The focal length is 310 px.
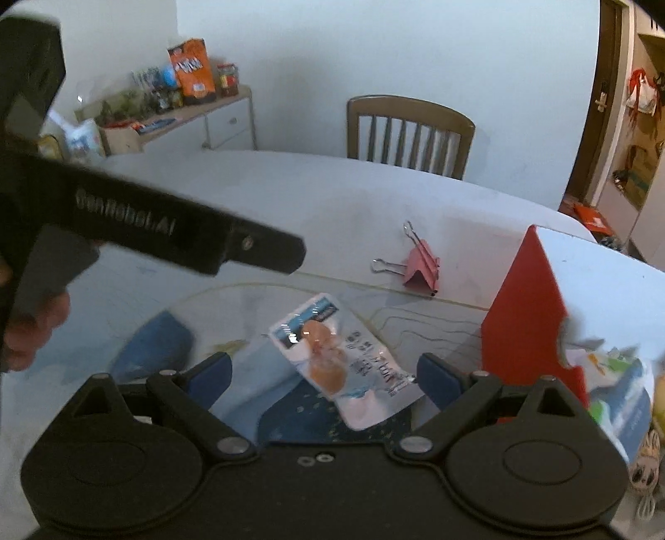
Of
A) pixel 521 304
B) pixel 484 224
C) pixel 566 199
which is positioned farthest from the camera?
pixel 566 199

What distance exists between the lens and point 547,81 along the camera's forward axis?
72.8 cm

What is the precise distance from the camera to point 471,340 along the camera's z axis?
241mm

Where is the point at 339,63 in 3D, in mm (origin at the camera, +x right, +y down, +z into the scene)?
(29, -739, 927)

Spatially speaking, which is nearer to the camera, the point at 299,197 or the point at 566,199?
the point at 299,197

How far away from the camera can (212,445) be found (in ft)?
0.175

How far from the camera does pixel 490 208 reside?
0.415 metres

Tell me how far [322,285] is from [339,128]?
98.4 centimetres

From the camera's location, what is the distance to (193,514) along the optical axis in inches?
1.35

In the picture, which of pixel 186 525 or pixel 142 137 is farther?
pixel 142 137

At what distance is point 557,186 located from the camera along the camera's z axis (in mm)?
955

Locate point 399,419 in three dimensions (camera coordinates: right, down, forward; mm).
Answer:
(46, 102, 191)

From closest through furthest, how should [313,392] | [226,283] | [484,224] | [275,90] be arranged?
[313,392]
[226,283]
[484,224]
[275,90]

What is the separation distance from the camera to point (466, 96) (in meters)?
0.883

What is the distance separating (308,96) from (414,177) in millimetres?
790

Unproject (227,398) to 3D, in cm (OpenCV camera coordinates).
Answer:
(-7.5, 9.2, 19.9)

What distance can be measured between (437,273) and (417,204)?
0.481 feet

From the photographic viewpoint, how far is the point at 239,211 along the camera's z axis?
0.391m

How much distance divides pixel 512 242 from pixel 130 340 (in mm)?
445

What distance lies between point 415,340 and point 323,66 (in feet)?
3.502

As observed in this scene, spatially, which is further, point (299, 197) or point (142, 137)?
point (142, 137)

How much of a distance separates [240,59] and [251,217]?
1.014 metres

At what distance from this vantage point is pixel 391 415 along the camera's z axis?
0.175 metres
